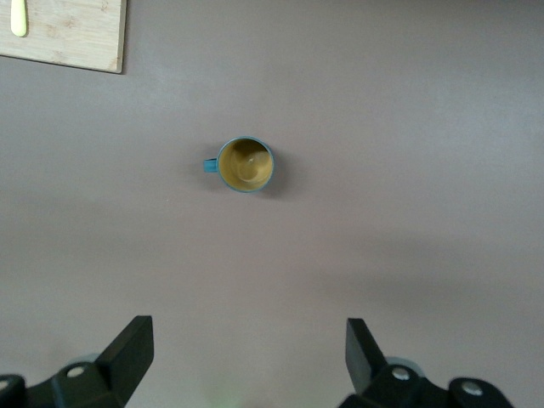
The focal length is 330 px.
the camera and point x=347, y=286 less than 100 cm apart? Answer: Yes.
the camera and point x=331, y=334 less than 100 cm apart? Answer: Yes.
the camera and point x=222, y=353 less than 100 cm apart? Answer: Yes.
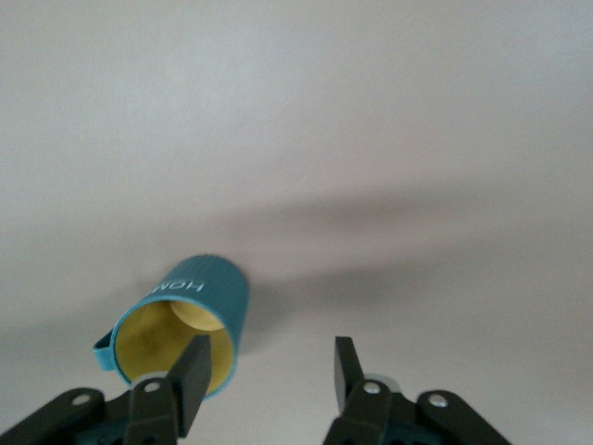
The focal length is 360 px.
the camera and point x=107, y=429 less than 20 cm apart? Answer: Yes.
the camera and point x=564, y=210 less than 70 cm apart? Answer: Yes.
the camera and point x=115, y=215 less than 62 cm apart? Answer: Yes.
